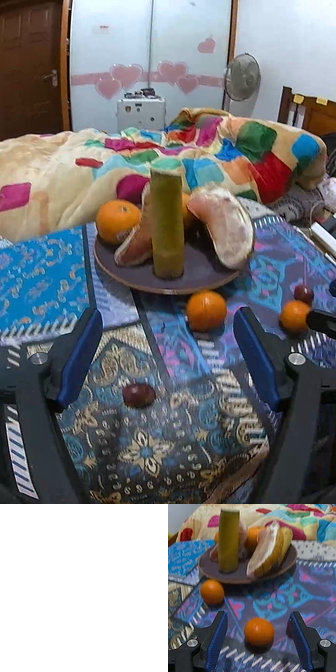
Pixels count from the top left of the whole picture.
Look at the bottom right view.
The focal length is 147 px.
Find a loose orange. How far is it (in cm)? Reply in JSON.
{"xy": [259, 631], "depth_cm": 14.7}
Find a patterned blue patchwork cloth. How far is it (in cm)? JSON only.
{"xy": [309, 593], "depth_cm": 21.7}
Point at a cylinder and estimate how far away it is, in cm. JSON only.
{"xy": [228, 541], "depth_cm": 23.8}
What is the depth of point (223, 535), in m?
0.235
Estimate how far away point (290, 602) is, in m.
0.207
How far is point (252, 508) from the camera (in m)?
0.684
